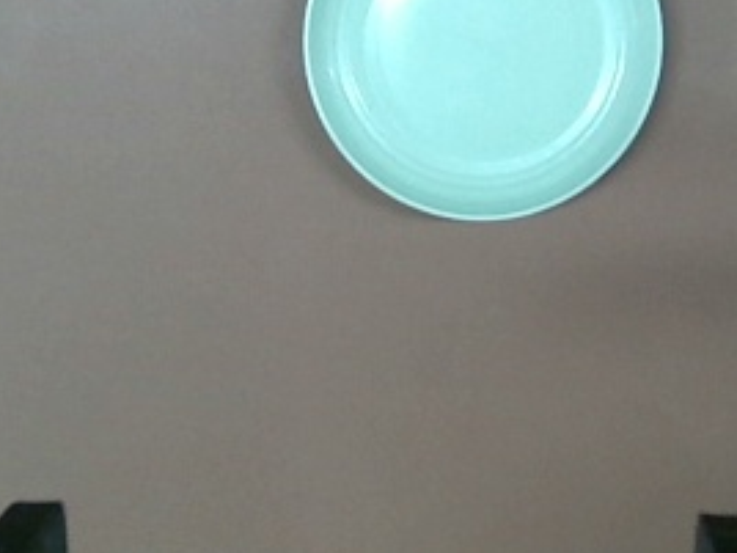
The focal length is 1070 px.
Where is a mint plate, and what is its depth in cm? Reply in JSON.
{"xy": [485, 42], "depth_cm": 61.1}
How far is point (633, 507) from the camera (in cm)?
66.0
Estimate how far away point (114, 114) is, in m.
0.622
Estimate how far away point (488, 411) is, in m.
0.650
